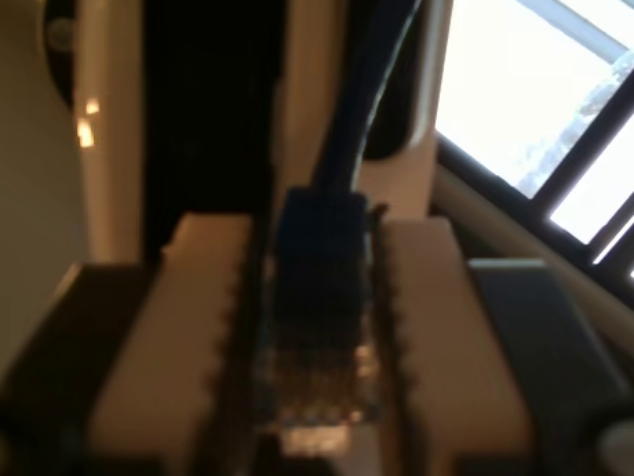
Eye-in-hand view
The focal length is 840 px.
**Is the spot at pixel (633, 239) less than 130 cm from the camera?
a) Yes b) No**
b)

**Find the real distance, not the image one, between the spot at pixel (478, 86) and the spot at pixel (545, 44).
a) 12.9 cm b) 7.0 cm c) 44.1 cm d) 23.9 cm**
d)

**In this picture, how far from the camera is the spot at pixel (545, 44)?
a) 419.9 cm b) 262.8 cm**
b)

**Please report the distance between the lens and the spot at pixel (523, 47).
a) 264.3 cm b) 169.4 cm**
a)

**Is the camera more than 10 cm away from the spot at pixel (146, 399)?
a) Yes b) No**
b)

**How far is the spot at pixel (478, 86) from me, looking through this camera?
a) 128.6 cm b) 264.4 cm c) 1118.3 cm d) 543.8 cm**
b)

